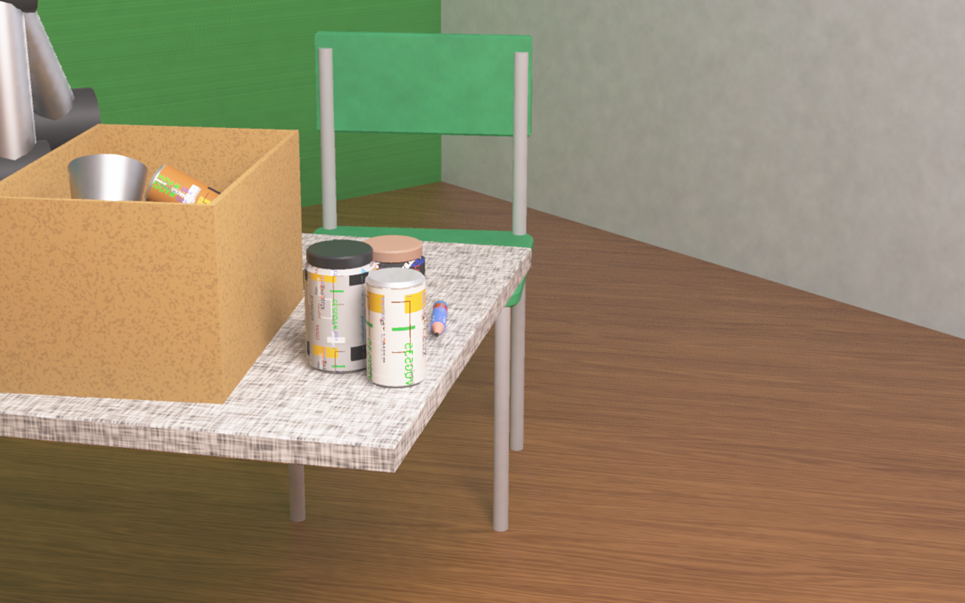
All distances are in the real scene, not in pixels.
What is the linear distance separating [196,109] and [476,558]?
2411mm

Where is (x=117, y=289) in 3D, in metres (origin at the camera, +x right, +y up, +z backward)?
(-0.387, 0.012, -1.744)

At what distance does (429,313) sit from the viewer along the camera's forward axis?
2.07m

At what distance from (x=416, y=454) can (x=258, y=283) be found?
4.972ft

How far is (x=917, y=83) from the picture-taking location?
4029 mm

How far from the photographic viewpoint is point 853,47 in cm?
415.9

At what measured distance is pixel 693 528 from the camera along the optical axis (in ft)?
9.99

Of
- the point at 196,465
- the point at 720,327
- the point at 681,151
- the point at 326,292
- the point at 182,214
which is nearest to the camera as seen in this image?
the point at 182,214

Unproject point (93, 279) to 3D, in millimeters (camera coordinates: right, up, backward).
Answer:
(-412, 24, -1743)

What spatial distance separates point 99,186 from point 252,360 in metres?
0.26

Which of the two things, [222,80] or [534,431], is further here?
[222,80]

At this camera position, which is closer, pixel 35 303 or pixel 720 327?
pixel 35 303

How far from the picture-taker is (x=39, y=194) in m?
1.89

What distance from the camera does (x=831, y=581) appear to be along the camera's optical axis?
284.6 centimetres

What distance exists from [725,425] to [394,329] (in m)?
1.85

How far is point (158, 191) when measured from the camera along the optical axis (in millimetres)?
1947

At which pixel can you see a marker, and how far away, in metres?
[439,318], 1.990 metres

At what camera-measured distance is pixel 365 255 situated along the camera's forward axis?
182.9 cm
